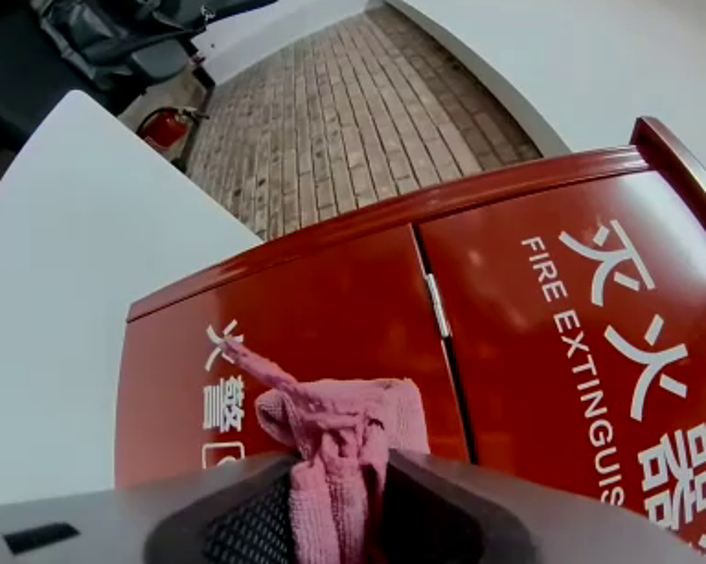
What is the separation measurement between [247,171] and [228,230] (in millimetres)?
695

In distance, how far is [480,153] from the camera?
2.334ft

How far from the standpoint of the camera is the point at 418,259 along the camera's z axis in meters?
0.16

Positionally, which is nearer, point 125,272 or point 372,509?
point 372,509

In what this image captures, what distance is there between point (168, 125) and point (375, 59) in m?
0.94

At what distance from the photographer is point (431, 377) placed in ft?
0.42

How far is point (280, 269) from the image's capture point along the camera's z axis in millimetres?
193

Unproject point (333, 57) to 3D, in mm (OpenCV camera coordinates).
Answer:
(-95, -1202, 1290)

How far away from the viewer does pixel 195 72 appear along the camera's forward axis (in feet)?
5.67

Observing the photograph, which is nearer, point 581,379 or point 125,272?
point 581,379

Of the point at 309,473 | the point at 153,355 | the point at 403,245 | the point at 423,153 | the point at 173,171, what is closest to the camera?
the point at 309,473

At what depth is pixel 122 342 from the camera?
24.3 centimetres

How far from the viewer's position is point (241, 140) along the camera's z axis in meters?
1.21

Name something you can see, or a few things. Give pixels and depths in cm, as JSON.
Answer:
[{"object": "fire extinguisher box", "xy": [600, 316], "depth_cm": 11.1}, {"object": "pink cloth", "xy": [330, 434], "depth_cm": 8.6}]

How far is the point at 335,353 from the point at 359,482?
0.259ft

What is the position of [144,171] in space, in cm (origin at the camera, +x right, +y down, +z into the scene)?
(-29.7, -16.6, 33.4)

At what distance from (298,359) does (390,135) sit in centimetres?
89.1

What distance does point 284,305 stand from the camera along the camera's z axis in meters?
0.18
